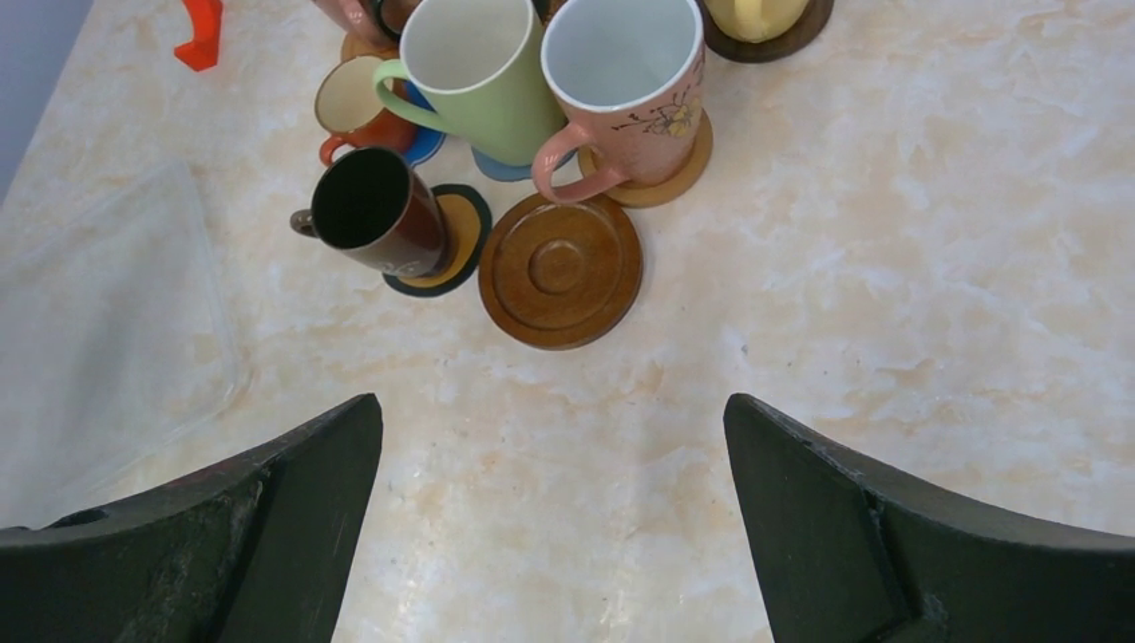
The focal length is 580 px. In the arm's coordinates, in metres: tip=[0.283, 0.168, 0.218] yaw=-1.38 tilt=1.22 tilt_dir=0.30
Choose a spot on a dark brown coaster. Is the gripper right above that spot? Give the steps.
Dark brown coaster: pixel (561, 257)
Going straight down, the gripper lands at: (659, 473)
Offset right in the image ≈ -0.055 m
Offset up in the image ≈ 0.138 m
Image right, in the arm's axes = (cos(yaw), sin(yaw)) = (cos(-1.38), sin(-1.38)) = (0.190, -0.982)
Image up, in the arm's axes = (-sin(yaw), cos(yaw)) = (0.982, 0.190)
Move = offset right * image right + offset up * image up = -0.055 * (0.190, -0.982) + 0.138 * (0.982, 0.190) = (0.125, 0.080) m
Goal = tip + move = (0.283, 0.168) + (0.125, 0.080) = (0.408, 0.248) m
Length of the move = sqrt(0.125^2 + 0.080^2) = 0.148 m
Lined up (within 0.02 m)? 0.148 >= 0.02, so no
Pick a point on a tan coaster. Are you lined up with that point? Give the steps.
Tan coaster: pixel (636, 194)
Going straight down, the gripper lands at: (659, 473)
Offset right in the image ≈ -0.003 m
Offset up in the image ≈ 0.174 m
Image right, in the arm's axes = (cos(yaw), sin(yaw)) = (cos(-1.38), sin(-1.38)) = (0.190, -0.982)
Image up, in the arm's axes = (-sin(yaw), cos(yaw)) = (0.982, 0.190)
Move = offset right * image right + offset up * image up = -0.003 * (0.190, -0.982) + 0.174 * (0.982, 0.190) = (0.170, 0.036) m
Goal = tip + move = (0.283, 0.168) + (0.170, 0.036) = (0.453, 0.204) m
Length of the move = sqrt(0.170^2 + 0.036^2) = 0.174 m
Lined up (within 0.02 m)? 0.174 >= 0.02, so no
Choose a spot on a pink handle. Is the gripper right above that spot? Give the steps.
Pink handle: pixel (573, 137)
Going straight down, the gripper lands at: (659, 473)
Offset right in the image ≈ -0.023 m
Offset up in the image ≈ 0.164 m
Image right, in the arm's axes = (cos(yaw), sin(yaw)) = (cos(-1.38), sin(-1.38)) = (0.190, -0.982)
Image up, in the arm's axes = (-sin(yaw), cos(yaw)) = (0.982, 0.190)
Move = offset right * image right + offset up * image up = -0.023 * (0.190, -0.982) + 0.164 * (0.982, 0.190) = (0.157, 0.054) m
Goal = tip + move = (0.283, 0.168) + (0.157, 0.054) = (0.440, 0.222) m
Length of the move = sqrt(0.157^2 + 0.054^2) = 0.166 m
Lined up (within 0.02 m)? 0.166 >= 0.02, so no
